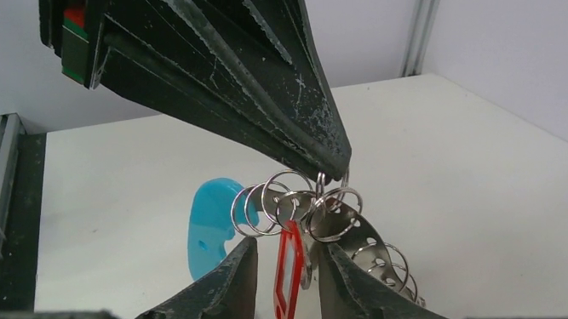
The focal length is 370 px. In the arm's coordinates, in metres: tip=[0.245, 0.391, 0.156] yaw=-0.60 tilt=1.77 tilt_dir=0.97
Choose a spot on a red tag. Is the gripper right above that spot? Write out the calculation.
Red tag: pixel (289, 265)
Going straight down, the gripper lands at: (287, 244)
Gap right in the image ≈ 0.001 m
Gap up in the image ≈ -0.012 m
Image right, in the arm's axes = (cos(yaw), sin(yaw)) = (cos(-0.60), sin(-0.60)) = (0.825, -0.565)
Image up, in the arm's axes = (-sin(yaw), cos(yaw)) = (0.565, 0.825)
Move = gap right × image right + gap up × image up = 0.001 × (0.825, -0.565) + (-0.012) × (0.565, 0.825) = (-0.006, -0.010) m
New position = tip + move = (0.245, 0.391) + (-0.006, -0.010) = (0.239, 0.381) m
Length of the move = √((-0.006)² + (-0.010)²) = 0.012 m
Lined up (within 0.02 m)? 0.012 < 0.02, so yes
